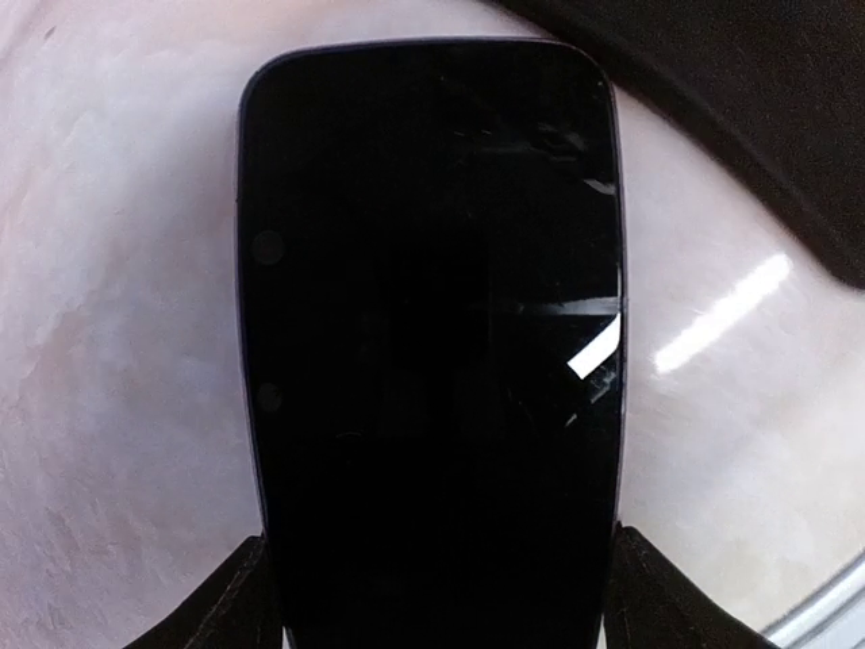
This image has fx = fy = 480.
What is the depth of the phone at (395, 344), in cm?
8.5
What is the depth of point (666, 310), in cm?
8.5
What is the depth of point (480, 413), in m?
0.080
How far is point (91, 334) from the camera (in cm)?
10.7
